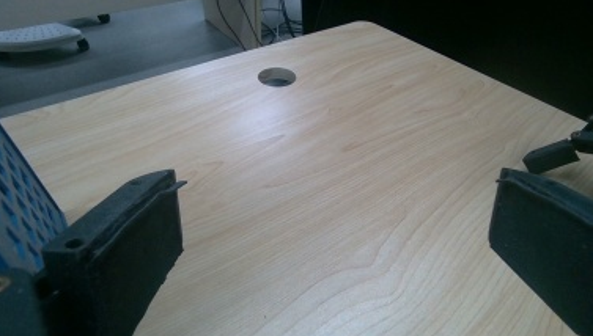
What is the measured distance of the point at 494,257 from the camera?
262 millimetres

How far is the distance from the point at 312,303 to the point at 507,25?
3.927 ft

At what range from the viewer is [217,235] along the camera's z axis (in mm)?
268

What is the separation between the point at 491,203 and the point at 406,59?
0.273m

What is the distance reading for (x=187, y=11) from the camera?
2.068 metres

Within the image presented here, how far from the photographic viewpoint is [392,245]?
10.48 inches

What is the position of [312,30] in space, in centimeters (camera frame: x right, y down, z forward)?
(7.1, -61.8, 151.9)

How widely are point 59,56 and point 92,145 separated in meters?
1.663

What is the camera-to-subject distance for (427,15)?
132.1cm

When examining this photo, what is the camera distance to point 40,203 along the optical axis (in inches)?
8.12

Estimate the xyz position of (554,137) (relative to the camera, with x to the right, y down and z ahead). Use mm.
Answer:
(289, -34, 377)

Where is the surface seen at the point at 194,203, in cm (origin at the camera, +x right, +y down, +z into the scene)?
(-8.6, 3.0, 28.8)

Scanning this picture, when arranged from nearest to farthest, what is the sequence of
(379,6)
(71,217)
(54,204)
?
(54,204) → (71,217) → (379,6)

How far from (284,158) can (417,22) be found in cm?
129.7

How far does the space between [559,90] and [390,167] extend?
986 millimetres

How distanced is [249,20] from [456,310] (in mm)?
1650

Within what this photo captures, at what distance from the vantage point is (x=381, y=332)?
0.220 m

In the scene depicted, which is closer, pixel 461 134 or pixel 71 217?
pixel 71 217

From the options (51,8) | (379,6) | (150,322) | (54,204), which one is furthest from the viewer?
(379,6)

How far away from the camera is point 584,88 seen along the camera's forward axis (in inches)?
36.86

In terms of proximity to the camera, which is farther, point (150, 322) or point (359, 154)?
point (359, 154)

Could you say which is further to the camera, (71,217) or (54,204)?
(71,217)

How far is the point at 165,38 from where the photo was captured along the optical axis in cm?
180.5
